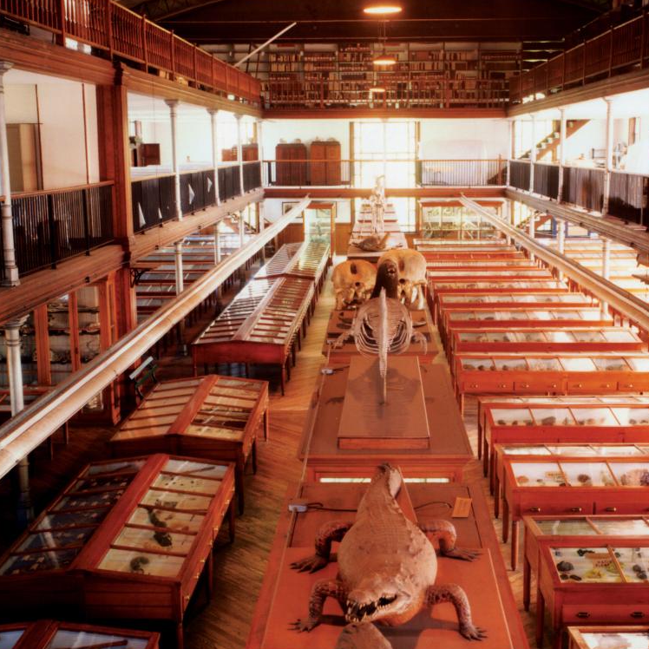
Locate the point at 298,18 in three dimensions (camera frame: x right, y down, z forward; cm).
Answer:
(-94, -1132, 3282)

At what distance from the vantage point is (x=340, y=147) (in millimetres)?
34982

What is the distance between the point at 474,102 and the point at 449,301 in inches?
571

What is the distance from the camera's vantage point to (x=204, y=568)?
8666mm

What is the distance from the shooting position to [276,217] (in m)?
34.8

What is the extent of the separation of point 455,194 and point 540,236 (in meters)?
5.34

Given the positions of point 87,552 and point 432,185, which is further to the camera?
point 432,185

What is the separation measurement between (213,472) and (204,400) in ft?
7.94

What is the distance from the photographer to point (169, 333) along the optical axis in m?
21.0

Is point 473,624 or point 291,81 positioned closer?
point 473,624

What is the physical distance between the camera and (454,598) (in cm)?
422

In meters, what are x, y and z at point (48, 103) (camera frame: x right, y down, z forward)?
(-4.57, -3.66, 14.85)

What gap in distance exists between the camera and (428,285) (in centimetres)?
2164

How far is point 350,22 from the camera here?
1301 inches

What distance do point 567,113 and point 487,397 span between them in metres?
16.4

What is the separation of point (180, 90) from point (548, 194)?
34.2ft

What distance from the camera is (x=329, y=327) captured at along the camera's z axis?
1174 cm

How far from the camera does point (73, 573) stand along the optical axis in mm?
7193

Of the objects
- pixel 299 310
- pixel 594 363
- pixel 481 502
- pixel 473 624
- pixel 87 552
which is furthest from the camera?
pixel 299 310

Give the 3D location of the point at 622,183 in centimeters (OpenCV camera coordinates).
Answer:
(555, -263, 1626)

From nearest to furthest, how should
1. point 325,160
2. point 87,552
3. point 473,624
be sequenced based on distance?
point 473,624, point 87,552, point 325,160

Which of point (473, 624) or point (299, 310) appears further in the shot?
point (299, 310)

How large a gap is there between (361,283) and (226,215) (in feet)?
34.9
